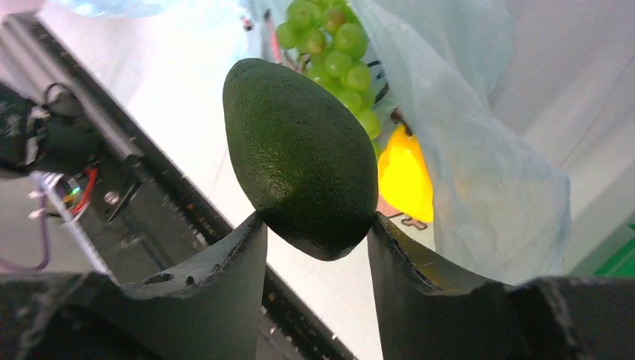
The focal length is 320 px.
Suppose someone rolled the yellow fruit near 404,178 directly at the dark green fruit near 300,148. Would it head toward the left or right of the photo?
left

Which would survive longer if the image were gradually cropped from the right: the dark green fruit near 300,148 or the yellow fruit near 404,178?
the dark green fruit

